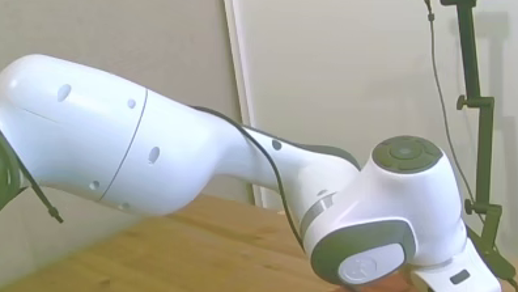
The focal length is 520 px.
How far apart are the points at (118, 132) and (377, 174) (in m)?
0.253
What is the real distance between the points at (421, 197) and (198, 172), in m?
0.223
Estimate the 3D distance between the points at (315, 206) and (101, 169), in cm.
23.6
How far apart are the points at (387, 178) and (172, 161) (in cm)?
21.3
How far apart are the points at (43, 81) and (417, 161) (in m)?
0.340
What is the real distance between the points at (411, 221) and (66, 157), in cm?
33.0
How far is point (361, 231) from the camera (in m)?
0.513
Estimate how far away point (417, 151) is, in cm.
52.0
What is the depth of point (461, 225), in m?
0.565
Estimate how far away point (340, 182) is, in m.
0.573
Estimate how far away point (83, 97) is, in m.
0.403
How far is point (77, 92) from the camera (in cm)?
40.3
